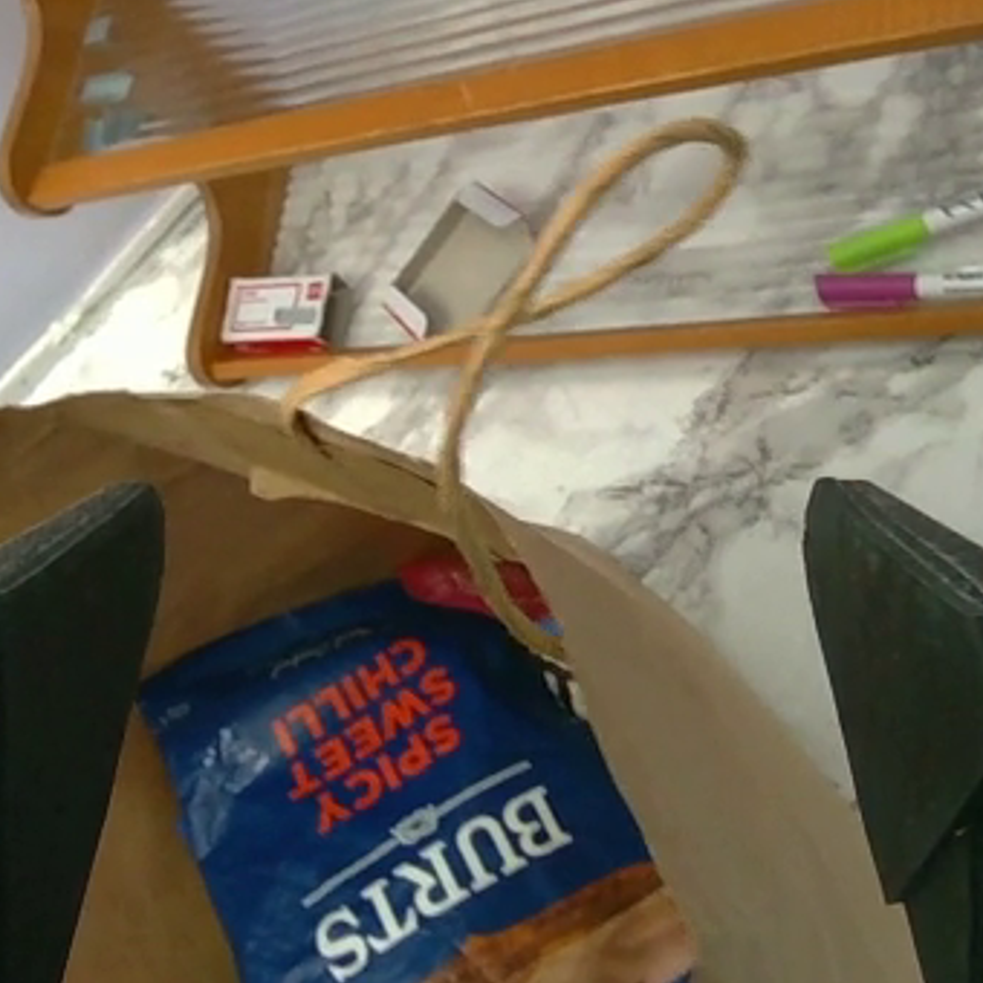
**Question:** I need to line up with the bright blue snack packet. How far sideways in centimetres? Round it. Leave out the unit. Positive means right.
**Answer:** -2

